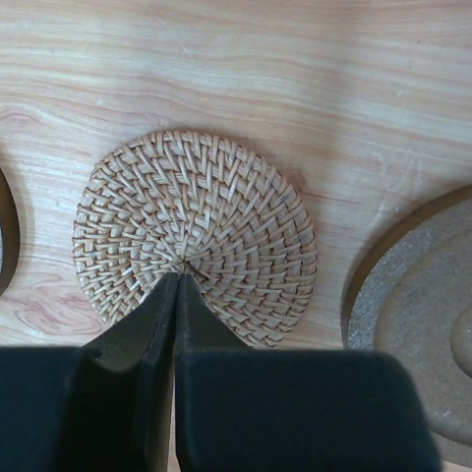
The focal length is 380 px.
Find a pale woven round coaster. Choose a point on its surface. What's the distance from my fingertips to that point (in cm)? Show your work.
Where the fingertips would meet: at (178, 283), depth ≈ 14.9 cm
Pale woven round coaster: at (174, 202), depth ≈ 14.2 cm
Forward = object depth - fingertip depth = 14.2 - 14.9 = -0.7 cm
Right of the fingertips ≈ -0.1 cm
Down from the fingertips ≈ -3.1 cm
Distance = sqrt(forward^2 + right^2 + down^2) = sqrt((-0.7)^2 + (-0.1)^2 + (-3.1)^2) = 3.2 cm
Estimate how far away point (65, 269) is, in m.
0.171
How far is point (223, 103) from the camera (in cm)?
13.2
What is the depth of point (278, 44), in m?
0.122
